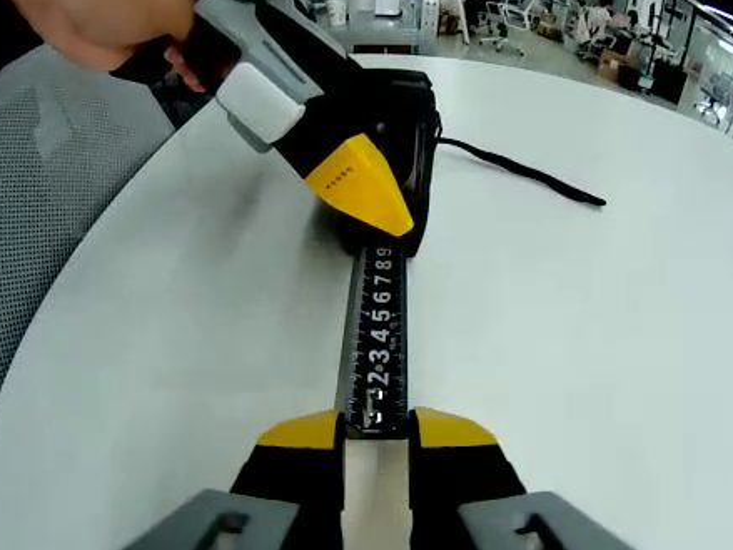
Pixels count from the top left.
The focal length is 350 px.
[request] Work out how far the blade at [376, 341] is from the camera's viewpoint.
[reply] That's 14.5 cm.
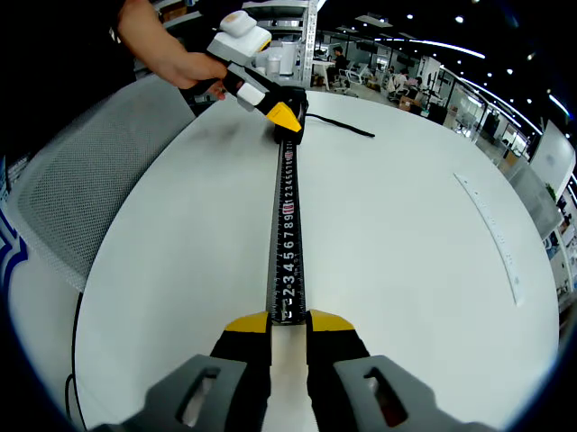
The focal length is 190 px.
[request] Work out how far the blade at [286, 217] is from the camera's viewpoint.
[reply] That's 17.4 cm.
